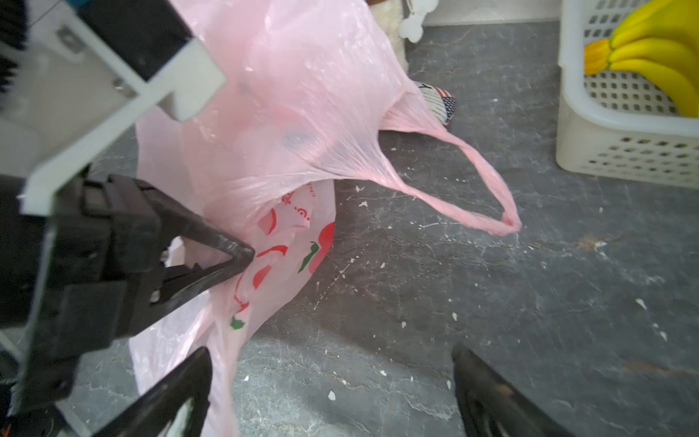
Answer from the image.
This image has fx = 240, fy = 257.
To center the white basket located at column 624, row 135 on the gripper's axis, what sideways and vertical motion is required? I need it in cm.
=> 21.8 centimeters to the right, 5.7 centimeters up.
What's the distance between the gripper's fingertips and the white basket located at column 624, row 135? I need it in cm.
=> Roughly 26.2 centimeters.
